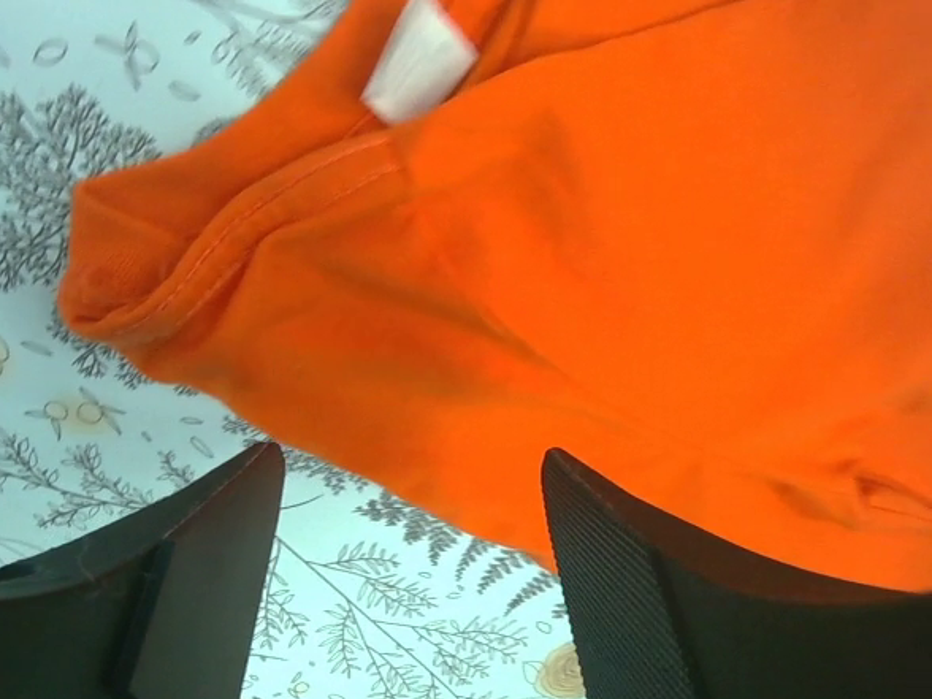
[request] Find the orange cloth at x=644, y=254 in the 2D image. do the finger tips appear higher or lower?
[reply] Lower.
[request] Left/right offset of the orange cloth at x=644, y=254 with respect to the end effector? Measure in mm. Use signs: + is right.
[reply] 64
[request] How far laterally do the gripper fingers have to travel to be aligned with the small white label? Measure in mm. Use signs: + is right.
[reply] 5
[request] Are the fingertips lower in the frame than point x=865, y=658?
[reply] Nope.
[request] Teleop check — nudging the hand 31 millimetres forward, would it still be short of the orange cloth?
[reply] Yep.
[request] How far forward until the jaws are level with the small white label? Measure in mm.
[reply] 67
